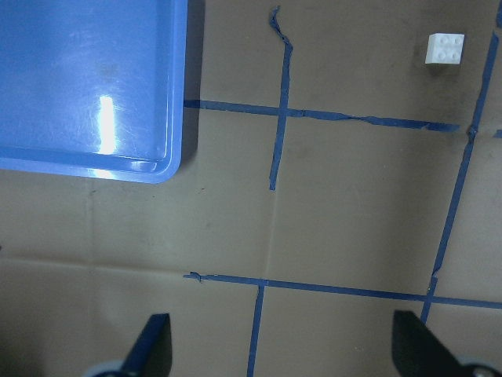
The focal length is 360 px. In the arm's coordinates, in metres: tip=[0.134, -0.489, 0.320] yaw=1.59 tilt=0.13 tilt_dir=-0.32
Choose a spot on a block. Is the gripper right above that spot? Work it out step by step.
Block: pixel (445, 46)
Going straight down, the gripper lands at: (272, 179)
Offset right in the image ≈ 0.195 m
Offset up in the image ≈ 0.156 m
Image right, in the arm's axes = (cos(yaw), sin(yaw)) = (cos(1.59), sin(1.59)) = (-0.019, 1.000)
Image up, in the arm's axes = (-sin(yaw), cos(yaw)) = (-1.000, -0.019)
Move = offset right × image right + offset up × image up = 0.195 × (-0.019, 1.000) + 0.156 × (-1.000, -0.019) = (-0.160, 0.192) m
New position = tip + move = (0.134, -0.489) + (-0.160, 0.192) = (-0.026, -0.297) m
Distance to move = √((-0.160)² + 0.192²) = 0.250 m
Lined up (within 0.02 m)? 0.250 ≥ 0.02, so no
